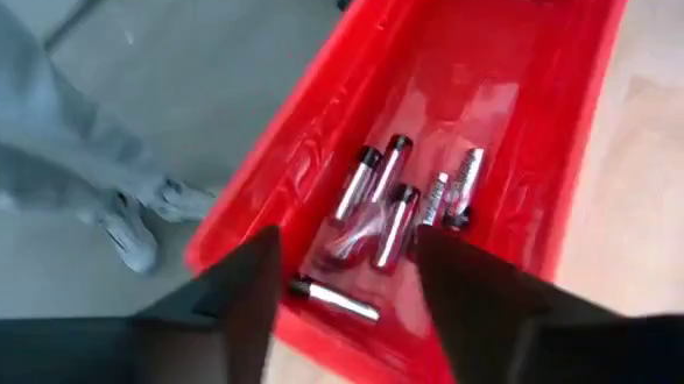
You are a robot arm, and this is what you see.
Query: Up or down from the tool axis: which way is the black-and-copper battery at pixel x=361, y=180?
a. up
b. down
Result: b.
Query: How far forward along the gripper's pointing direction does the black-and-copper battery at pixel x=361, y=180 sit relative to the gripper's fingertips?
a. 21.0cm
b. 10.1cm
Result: b.
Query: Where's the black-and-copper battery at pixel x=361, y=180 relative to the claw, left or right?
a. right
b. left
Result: a.
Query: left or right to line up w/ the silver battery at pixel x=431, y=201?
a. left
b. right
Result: b.
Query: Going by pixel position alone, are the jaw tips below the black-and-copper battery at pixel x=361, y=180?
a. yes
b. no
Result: a.
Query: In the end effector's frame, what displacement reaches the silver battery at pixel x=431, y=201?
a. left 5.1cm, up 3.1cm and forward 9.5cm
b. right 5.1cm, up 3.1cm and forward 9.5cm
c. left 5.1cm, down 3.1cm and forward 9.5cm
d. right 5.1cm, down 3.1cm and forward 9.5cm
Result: d.
